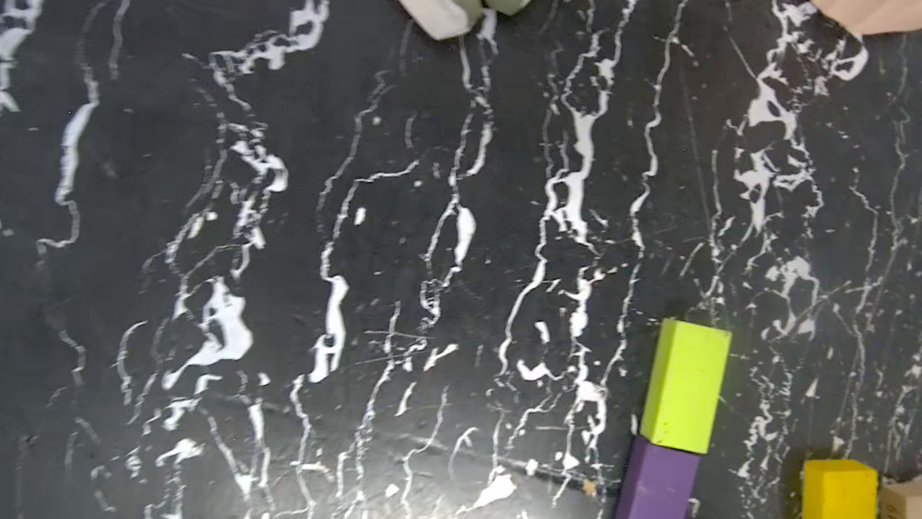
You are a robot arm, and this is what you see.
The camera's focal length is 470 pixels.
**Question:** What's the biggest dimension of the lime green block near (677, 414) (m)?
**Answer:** 0.060 m

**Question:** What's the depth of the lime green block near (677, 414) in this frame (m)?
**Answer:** 0.237 m

